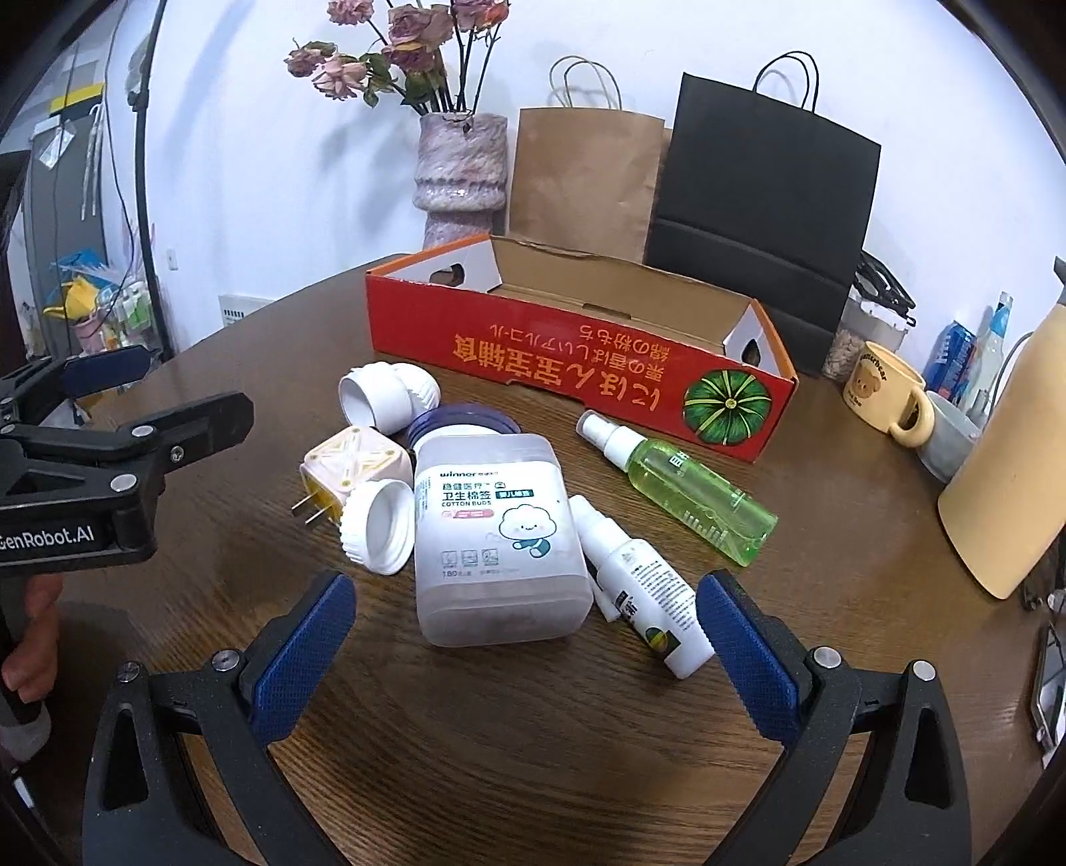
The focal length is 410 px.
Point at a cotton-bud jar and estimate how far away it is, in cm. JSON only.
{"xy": [497, 540], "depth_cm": 14.1}
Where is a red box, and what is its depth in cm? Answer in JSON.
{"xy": [573, 374], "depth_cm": 27.5}
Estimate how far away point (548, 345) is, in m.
0.27
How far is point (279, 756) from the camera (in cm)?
9.8
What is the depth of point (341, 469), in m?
0.17
